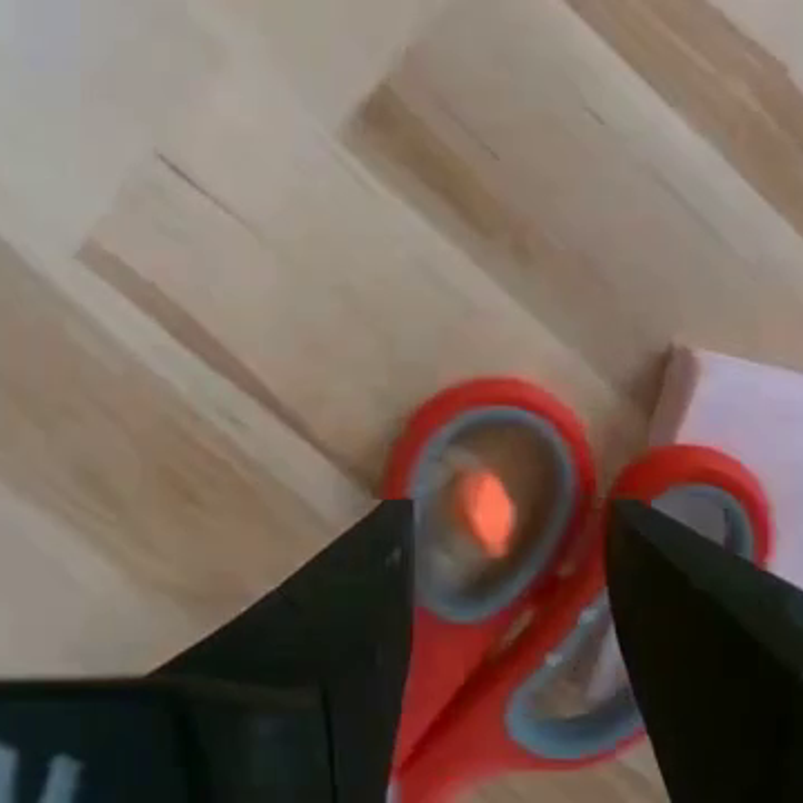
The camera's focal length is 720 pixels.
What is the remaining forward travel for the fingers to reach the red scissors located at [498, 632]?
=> 14 mm ahead.
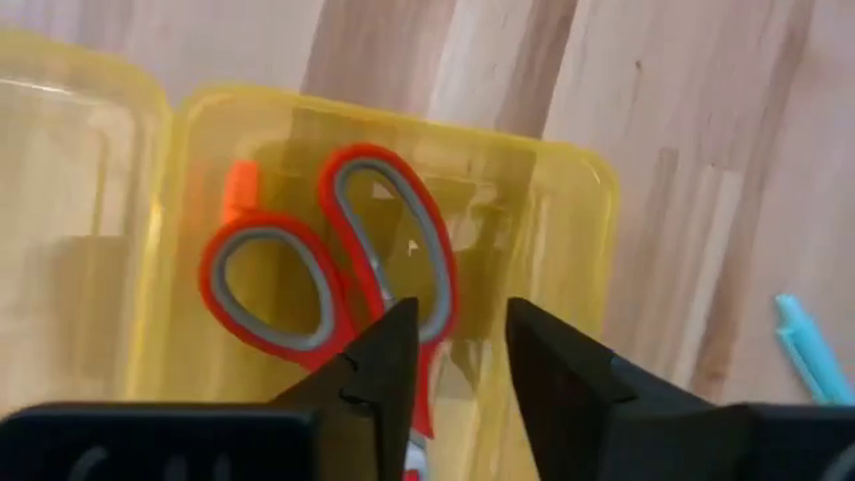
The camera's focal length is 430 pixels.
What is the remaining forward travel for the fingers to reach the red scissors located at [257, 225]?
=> 31 mm ahead.
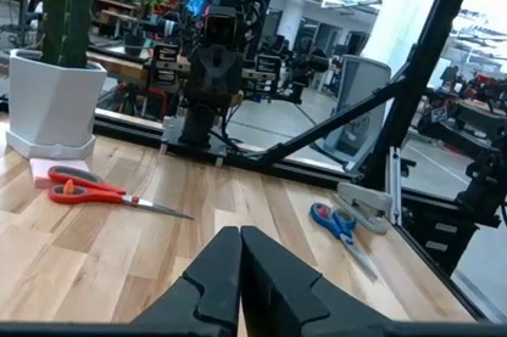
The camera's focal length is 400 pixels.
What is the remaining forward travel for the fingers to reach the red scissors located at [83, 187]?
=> 383 mm ahead.
